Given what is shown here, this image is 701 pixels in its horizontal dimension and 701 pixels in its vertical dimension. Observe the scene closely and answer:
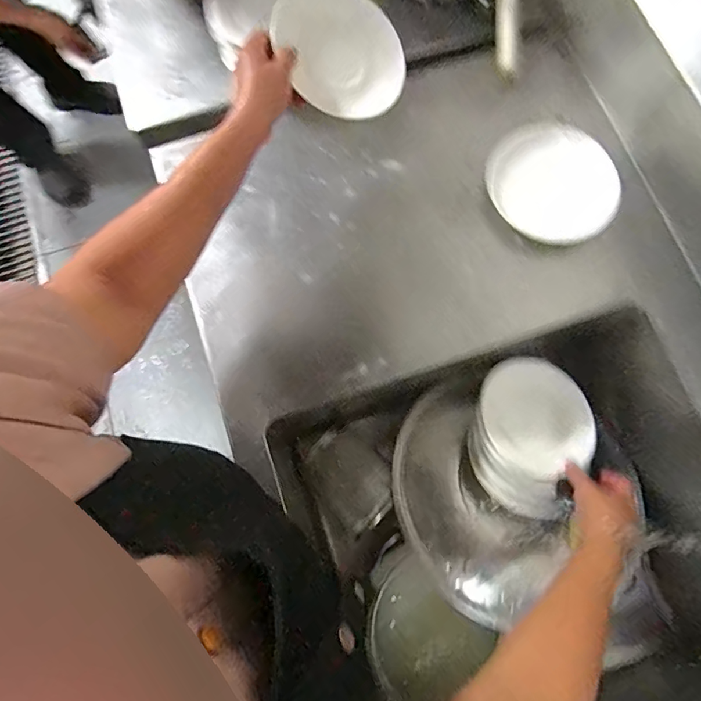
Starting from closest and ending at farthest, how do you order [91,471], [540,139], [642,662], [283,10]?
[91,471]
[283,10]
[540,139]
[642,662]

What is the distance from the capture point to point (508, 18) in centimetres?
60.6

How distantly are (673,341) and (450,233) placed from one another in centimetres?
29.5

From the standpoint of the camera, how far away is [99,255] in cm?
38.6

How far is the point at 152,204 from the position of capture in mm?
403

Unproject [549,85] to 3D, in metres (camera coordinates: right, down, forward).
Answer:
(0.278, -0.372, 0.644)

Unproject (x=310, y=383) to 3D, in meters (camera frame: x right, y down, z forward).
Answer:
(-0.046, 0.037, 0.537)

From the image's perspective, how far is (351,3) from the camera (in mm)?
494

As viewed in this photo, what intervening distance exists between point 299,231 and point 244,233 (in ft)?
0.213

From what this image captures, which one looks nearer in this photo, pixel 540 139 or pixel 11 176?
pixel 540 139

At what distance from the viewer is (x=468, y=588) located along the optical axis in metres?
0.590

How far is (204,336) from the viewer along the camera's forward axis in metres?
0.533

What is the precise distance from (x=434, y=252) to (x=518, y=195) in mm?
121

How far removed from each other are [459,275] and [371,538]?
0.376 metres

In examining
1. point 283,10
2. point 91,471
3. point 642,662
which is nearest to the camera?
point 91,471

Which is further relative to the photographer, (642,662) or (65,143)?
(65,143)

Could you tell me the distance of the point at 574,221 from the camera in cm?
54.6

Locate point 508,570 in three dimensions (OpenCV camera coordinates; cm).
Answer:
(21.7, 30.2, 65.0)

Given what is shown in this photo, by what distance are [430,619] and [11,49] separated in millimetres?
1936

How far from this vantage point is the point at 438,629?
0.608 meters

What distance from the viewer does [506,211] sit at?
0.564 metres

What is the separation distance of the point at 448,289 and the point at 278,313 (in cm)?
20.9

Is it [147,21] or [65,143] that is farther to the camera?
[65,143]
